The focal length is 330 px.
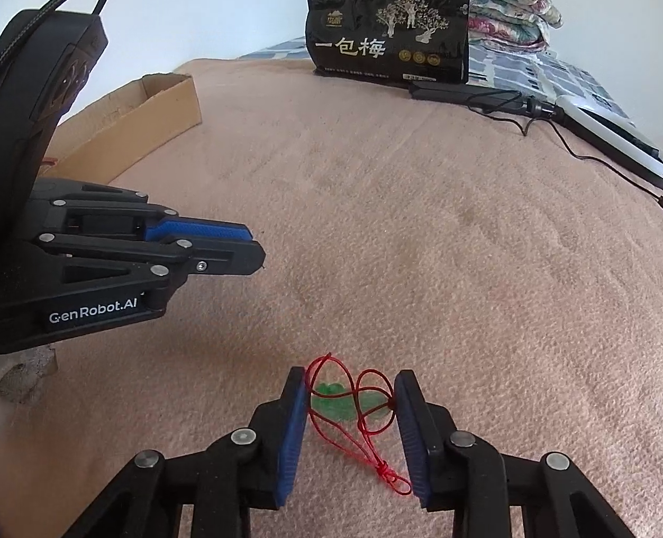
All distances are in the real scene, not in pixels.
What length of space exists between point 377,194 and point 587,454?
215 millimetres

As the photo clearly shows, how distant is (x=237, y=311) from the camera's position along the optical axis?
0.172 m

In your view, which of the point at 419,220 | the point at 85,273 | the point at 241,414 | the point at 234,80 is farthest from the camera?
the point at 234,80

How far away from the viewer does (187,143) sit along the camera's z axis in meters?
0.319

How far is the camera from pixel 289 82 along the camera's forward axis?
43.3 cm

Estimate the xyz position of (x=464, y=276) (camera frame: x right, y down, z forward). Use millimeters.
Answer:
(77, 3, 179)

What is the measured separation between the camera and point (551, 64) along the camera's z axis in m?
0.796

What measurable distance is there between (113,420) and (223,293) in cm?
9.8

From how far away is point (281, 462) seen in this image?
2.64 inches

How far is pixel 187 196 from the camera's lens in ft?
0.816

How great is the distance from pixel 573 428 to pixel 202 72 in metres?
0.741

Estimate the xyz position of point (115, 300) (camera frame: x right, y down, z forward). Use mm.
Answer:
(-71, 9, 89)

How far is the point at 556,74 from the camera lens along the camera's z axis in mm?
681

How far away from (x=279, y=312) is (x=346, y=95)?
32.7cm

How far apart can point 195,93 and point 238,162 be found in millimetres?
148

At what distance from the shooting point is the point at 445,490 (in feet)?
0.189

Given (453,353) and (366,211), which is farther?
(366,211)

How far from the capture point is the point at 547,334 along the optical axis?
15.0 cm

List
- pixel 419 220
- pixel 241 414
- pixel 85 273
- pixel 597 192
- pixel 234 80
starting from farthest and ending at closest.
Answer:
1. pixel 234 80
2. pixel 597 192
3. pixel 419 220
4. pixel 241 414
5. pixel 85 273

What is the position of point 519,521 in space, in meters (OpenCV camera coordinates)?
(0.080, 0.108, 0.090)

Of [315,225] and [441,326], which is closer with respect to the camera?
[441,326]

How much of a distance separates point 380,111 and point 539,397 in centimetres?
32.4

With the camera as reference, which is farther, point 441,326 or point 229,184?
point 229,184
